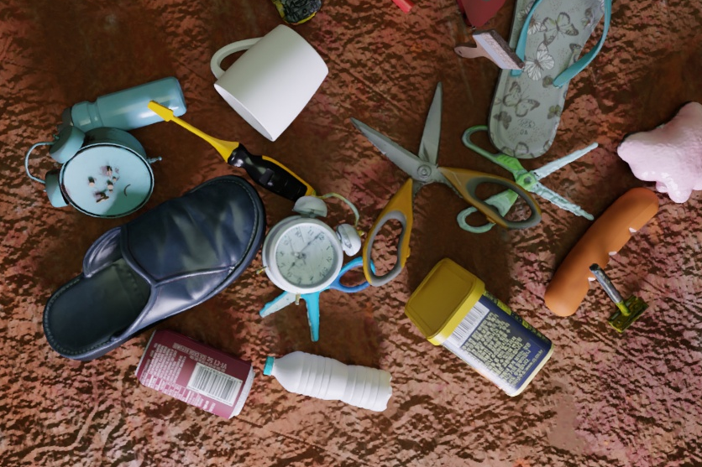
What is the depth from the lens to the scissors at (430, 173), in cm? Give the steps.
Edge pixels: (363, 271), (537, 204)
Physical size across the view: about 19.5 cm
Size in pixels = sqrt((537 - 363)^2 + (271 - 204)^2) = 186 px
Focal length: about 770 px
Distance from the camera = focal length * physical size / size in pixels = 770 * 19.5 / 186 = 80.7 cm
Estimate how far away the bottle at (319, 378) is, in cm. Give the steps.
Edge pixels: (265, 365), (391, 393)
Physical size across the view: about 13.9 cm
Size in pixels = sqrt((391 - 265)^2 + (393 - 365)^2) = 129 px
Distance from the camera = focal length * physical size / size in pixels = 770 * 13.9 / 129 = 83.0 cm
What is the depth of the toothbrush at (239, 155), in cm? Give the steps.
Edge pixels: (149, 101), (307, 195)
Physical size across the view: about 18.6 cm
Size in pixels = sqrt((307 - 149)^2 + (195 - 101)^2) = 184 px
Distance from the camera = focal length * physical size / size in pixels = 770 * 18.6 / 184 = 77.8 cm
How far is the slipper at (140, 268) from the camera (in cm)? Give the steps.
Edge pixels: (43, 326), (264, 209)
Physical size across the view: about 24.9 cm
Size in pixels = sqrt((264 - 43)^2 + (326 - 209)^2) = 250 px
Distance from the camera = focal length * physical size / size in pixels = 770 * 24.9 / 250 = 76.7 cm
